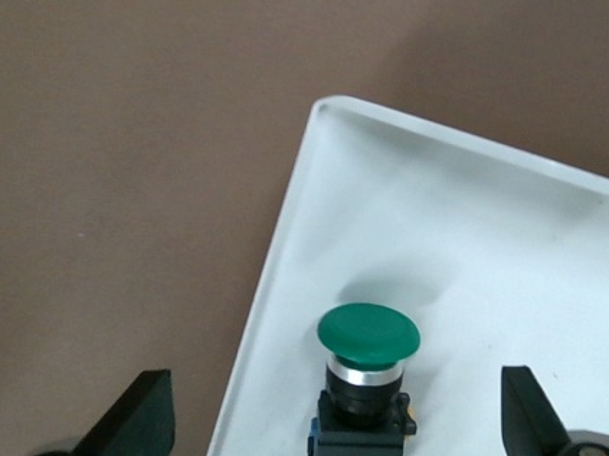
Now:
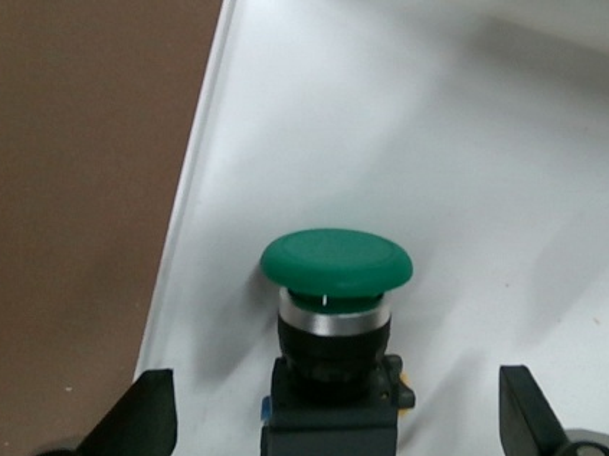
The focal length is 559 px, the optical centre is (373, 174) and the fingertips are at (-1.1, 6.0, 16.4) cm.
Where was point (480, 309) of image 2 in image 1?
[469, 364]
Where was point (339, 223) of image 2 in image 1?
[370, 299]
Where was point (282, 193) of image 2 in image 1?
[333, 280]
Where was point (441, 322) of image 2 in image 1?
[439, 371]
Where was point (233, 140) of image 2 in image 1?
[301, 240]
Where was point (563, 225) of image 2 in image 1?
[535, 306]
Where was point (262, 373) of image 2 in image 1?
[311, 399]
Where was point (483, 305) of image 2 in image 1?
[471, 361]
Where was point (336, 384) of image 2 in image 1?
[363, 416]
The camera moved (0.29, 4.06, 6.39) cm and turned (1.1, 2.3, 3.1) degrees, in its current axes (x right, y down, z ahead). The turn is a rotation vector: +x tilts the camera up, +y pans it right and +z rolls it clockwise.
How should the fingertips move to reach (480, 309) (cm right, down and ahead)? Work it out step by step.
In image 1: (469, 364)
Lens distortion: small
Without the rotation = (469, 364) rotated by (-1.1, -2.3, -3.1) degrees = (457, 370)
Parallax in y = 370 − 309 = 61 px
Pixels from centre = 370 − 174 = 196 px
Depth = (focal length × move down − pixels from centre × move ahead) ÷ parallax = (559 × 4.06 − 196 × 6.39) ÷ 61 = (2269.54 − 1252.44) ÷ 61 = 1017.1 ÷ 61 = 16.7 cm
Right of the camera = (x − centre x) × depth ÷ focal length = (480 − 373) × 16.7 ÷ 559 = 3.2 cm
Down from the camera = (y − centre y) × depth ÷ focal length = (309 − 174) × 16.7 ÷ 559 = 4.0 cm
From the fingertips = (right, down, depth) − fingertips = (3.2, 4.0, 16.7) − (-1.1, 6.0, 16.4) = (4.3, -2.0, 0.3) cm
Between the fingers? no
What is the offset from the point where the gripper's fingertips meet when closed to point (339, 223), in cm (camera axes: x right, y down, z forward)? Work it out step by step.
In image 1: (370, 299)
Lens distortion: small
Without the rotation = (370, 299) rotated by (-1.1, -2.3, -3.1) degrees = (355, 311)
Parallax in y = 311 − 223 = 88 px
Pixels from centre = 311 − 174 = 137 px
Depth = (focal length × move down − pixels from centre × move ahead) ÷ parallax = (559 × 4.06 − 137 × 6.39) ÷ 88 = (2269.54 − 875.43) ÷ 88 = 1394.11 ÷ 88 = 15.8 cm
Right of the camera = (x − centre x) × depth ÷ focal length = (339 − 373) × 15.8 ÷ 559 = -1.0 cm
Down from the camera = (y − centre y) × depth ÷ focal length = (223 − 174) × 15.8 ÷ 559 = 1.4 cm
From the fingertips = (right, down, depth) − fingertips = (-1.0, 1.4, 15.8) − (-1.1, 6.0, 16.4) = (0.1, -4.6, -0.6) cm
Between the fingers? no
